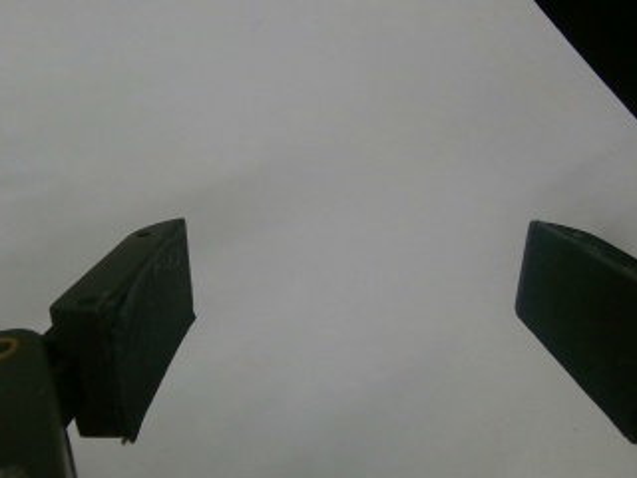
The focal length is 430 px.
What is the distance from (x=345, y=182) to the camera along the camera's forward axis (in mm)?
274

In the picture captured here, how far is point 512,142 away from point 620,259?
314 mm

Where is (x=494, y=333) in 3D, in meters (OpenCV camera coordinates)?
(0.110, 0.059, 0.270)

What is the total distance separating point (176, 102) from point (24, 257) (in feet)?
0.38

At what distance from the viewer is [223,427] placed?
0.19 metres

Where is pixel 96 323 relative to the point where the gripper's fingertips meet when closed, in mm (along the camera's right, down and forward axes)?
(-41, 11, -48)

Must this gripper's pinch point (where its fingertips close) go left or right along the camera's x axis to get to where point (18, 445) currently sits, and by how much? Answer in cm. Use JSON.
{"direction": "left", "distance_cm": 4.1}

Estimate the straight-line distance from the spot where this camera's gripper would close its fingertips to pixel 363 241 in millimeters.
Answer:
149

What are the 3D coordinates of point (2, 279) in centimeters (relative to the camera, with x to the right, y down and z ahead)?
(-13.5, 1.7, 18.1)

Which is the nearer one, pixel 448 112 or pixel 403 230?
pixel 403 230

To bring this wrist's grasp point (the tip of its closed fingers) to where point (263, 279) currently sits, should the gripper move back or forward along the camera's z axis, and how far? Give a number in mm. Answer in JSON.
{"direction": "forward", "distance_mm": 113}

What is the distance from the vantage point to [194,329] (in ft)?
0.66

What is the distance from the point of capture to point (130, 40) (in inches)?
10.00

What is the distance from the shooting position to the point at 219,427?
0.615 feet

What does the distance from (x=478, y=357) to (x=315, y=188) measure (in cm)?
14.0

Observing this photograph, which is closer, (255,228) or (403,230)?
(255,228)

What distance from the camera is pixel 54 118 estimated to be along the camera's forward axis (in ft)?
0.71

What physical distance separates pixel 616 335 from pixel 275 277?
0.17 meters

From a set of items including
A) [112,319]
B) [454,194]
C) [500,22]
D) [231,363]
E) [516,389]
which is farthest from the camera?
[500,22]

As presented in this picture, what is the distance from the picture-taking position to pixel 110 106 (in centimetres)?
23.2

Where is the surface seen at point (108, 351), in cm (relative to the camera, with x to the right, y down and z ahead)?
(-3.2, 1.7, 6.6)

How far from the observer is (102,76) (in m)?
0.24

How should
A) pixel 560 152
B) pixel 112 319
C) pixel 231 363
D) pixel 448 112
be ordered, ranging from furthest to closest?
1. pixel 560 152
2. pixel 448 112
3. pixel 231 363
4. pixel 112 319

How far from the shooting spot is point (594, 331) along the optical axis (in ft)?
0.27

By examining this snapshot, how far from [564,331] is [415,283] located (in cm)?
17.3

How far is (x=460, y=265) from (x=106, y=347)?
0.25 meters

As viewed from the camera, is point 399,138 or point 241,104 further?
point 399,138
